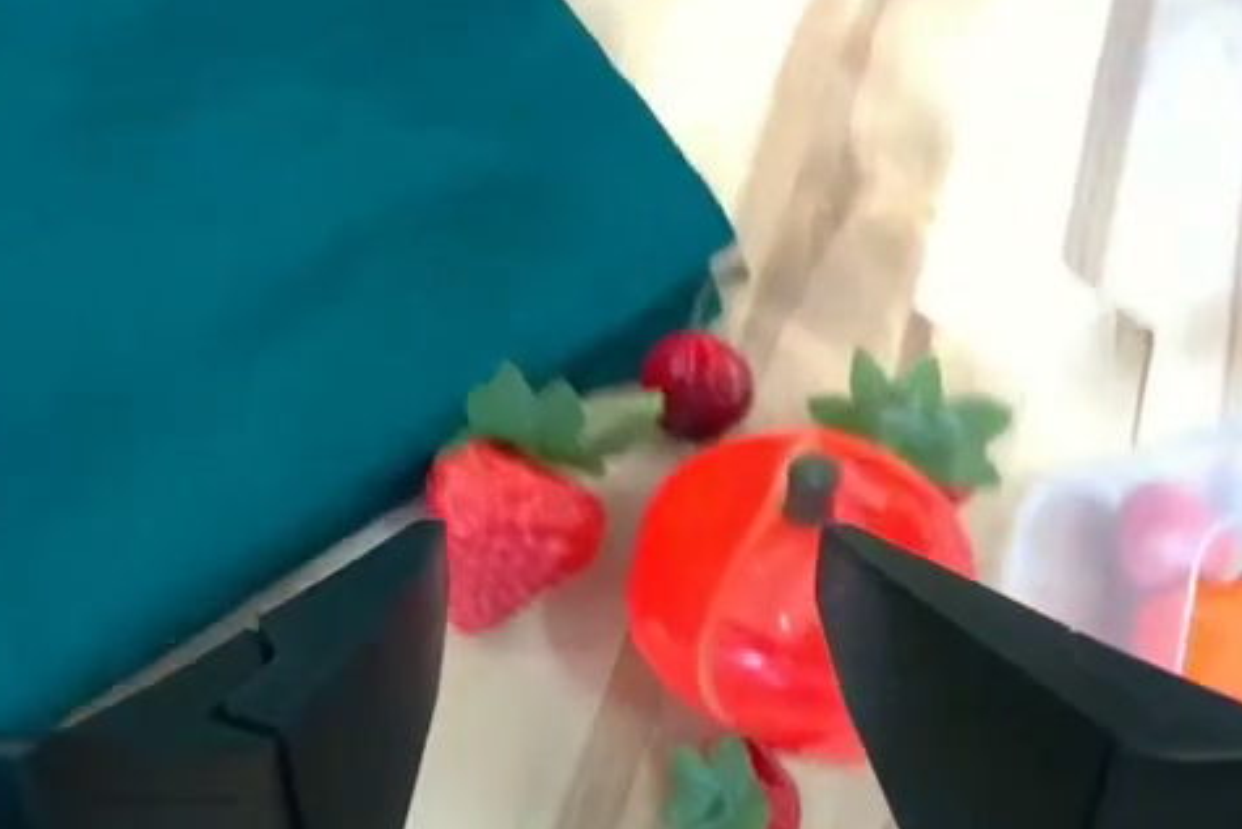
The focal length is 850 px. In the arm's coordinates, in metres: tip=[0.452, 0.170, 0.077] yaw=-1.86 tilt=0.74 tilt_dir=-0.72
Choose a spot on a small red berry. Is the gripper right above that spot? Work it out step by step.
Small red berry: at (702, 380)
Going straight down, the gripper lands at: (544, 586)
Gap right in the image ≈ 0.035 m
Gap up in the image ≈ 0.042 m
Image right, in the arm's axes = (cos(yaw), sin(yaw)) = (cos(-1.86), sin(-1.86)) = (-0.285, -0.958)
Image up, in the arm's axes = (-sin(yaw), cos(yaw)) = (0.958, -0.285)
Move = gap right × image right + gap up × image up = 0.035 × (-0.285, -0.958) + 0.042 × (0.958, -0.285) = (0.030, -0.046) m
Goal = tip + move = (0.452, 0.170) + (0.030, -0.046) = (0.482, 0.124) m
Length of the move = √(0.030² + (-0.046)²) = 0.055 m
Lined up (within 0.02 m)? 0.055 ≥ 0.02, so no
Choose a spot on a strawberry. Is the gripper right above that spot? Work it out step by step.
Strawberry: at (508, 532)
Going straight down, the gripper lands at: (544, 586)
Gap right in the image ≈ -0.007 m
Gap up in the image ≈ 0.008 m
Image right, in the arm's axes = (cos(yaw), sin(yaw)) = (cos(-1.86), sin(-1.86)) = (-0.285, -0.958)
Image up, in the arm's axes = (-sin(yaw), cos(yaw)) = (0.958, -0.285)
Move = gap right × image right + gap up × image up = -0.007 × (-0.285, -0.958) + 0.008 × (0.958, -0.285) = (0.010, 0.004) m
Goal = tip + move = (0.452, 0.170) + (0.010, 0.004) = (0.462, 0.174) m
Length of the move = √(0.010² + 0.004²) = 0.011 m
Lined up (within 0.02 m)? 0.011 < 0.02, so yes
